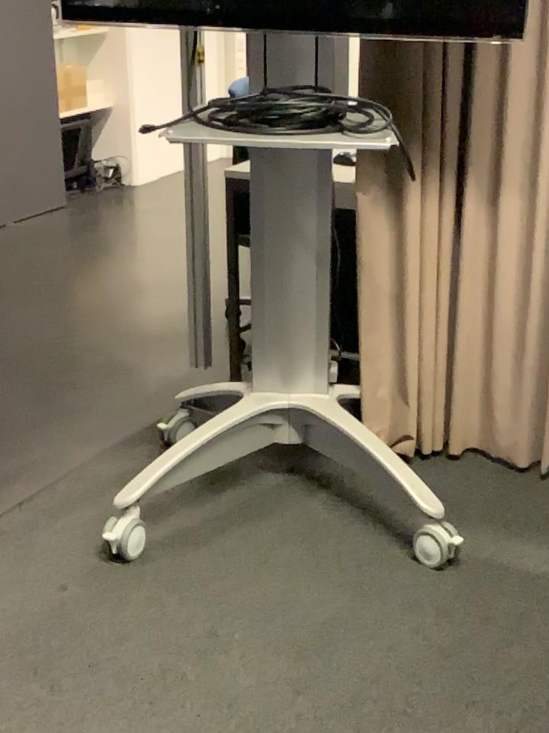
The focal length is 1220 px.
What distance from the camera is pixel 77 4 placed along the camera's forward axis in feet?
9.33

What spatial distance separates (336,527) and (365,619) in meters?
0.44

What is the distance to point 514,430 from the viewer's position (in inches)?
135

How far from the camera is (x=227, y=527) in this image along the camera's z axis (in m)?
3.15

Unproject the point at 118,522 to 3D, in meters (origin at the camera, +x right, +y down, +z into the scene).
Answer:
(-0.38, 0.38, 2.99)

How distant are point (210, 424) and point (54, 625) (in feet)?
2.28

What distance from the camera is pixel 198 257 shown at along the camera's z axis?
3451 millimetres

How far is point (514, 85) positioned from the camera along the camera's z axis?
3.14 metres

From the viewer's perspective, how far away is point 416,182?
129 inches

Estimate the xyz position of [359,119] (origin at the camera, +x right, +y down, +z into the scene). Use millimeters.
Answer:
(200, -579, 2865)

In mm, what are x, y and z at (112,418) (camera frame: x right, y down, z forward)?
(-504, 162, 3844)

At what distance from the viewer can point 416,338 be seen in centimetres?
343

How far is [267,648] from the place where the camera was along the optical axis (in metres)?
2.65

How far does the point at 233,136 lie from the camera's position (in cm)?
285
